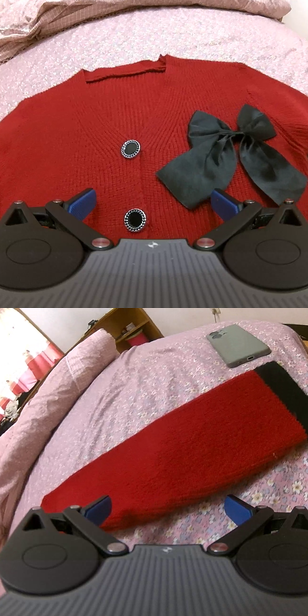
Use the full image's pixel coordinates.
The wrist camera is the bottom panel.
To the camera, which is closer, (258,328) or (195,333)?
(258,328)

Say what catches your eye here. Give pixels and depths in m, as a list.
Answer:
- rumpled pink duvet (35, 402): 0.627 m
- wooden shelf (115, 320): 1.544 m
- grey-green phone (239, 348): 0.208 m
- black cuff (291, 395): 0.133 m

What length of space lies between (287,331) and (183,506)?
13.03 inches

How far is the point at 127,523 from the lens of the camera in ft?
0.534

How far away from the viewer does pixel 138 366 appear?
39.5 cm

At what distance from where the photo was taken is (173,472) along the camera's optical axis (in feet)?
0.537

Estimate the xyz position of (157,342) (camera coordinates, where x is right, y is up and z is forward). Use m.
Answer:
(0.005, 0.376, 0.466)

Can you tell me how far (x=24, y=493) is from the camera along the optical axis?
0.586m

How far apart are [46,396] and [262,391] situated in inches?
30.51

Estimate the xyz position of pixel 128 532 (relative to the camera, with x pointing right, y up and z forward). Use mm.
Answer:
(-28, -75, 175)

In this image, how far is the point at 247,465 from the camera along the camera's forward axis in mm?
134

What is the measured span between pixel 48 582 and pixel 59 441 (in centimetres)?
58.3

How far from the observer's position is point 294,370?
0.147 m

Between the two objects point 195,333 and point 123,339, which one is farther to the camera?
point 123,339

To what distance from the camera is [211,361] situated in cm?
23.3

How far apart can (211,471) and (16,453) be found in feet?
2.482

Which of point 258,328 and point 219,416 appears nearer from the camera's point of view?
point 219,416

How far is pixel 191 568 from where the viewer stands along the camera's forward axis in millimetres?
47
